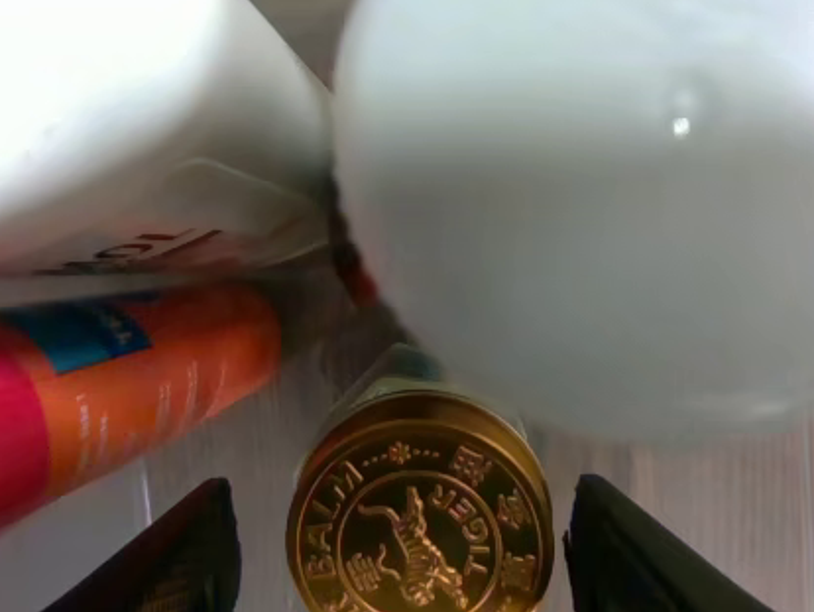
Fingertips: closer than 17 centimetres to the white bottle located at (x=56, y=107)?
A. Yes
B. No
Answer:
A.
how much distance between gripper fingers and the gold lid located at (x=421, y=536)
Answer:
0.6 centimetres
